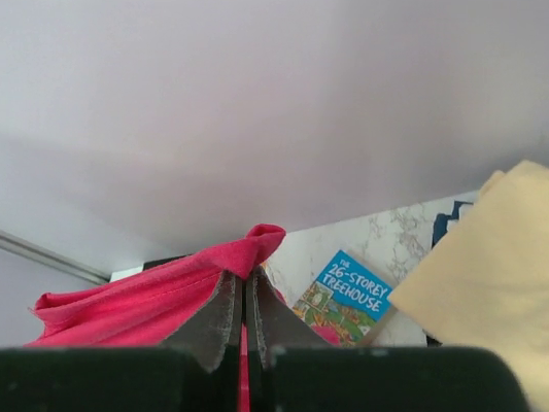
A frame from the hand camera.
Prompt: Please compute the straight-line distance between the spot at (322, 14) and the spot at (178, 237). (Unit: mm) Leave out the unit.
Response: 553

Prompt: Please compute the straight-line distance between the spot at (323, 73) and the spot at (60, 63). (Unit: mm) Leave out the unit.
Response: 296

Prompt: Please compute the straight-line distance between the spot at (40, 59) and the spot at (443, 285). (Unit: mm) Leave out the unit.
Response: 514

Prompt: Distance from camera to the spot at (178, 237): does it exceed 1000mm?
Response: no

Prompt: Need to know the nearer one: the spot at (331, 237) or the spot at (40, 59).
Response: spot at (40, 59)

